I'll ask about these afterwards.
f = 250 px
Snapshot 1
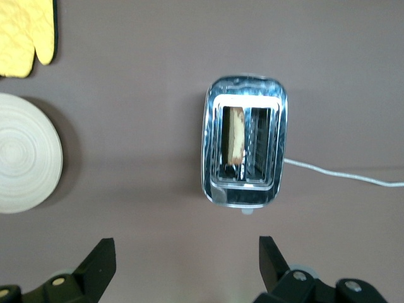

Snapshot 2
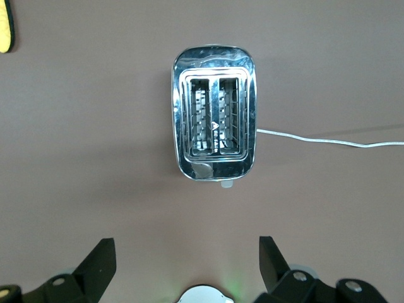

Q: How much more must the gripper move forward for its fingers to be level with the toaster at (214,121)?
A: ~29.9 cm
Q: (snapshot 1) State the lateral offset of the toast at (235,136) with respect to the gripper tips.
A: 7.2 cm right
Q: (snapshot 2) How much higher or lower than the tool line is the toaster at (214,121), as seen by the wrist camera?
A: 8.2 cm up
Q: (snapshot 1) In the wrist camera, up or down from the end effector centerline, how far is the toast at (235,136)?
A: 5.7 cm up
